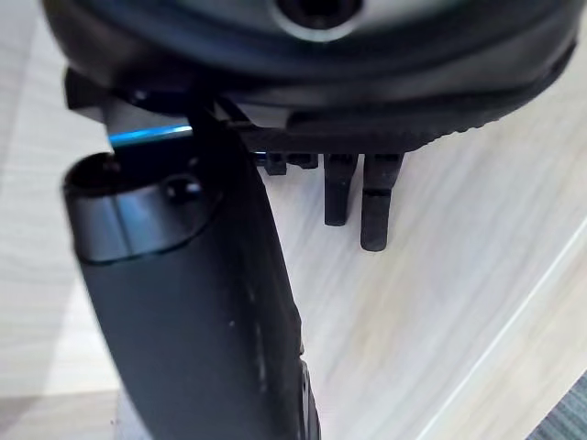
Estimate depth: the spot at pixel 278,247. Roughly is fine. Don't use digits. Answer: Seven centimetres
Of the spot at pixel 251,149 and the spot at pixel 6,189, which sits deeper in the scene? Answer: The spot at pixel 6,189
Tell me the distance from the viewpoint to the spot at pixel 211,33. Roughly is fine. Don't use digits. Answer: Four centimetres
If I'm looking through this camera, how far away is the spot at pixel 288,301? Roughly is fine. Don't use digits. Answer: Seven centimetres
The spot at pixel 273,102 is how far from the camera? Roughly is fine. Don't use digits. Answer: Five centimetres
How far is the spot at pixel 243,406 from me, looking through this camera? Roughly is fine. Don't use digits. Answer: Five centimetres
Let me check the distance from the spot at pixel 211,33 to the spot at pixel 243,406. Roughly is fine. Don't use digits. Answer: Six centimetres
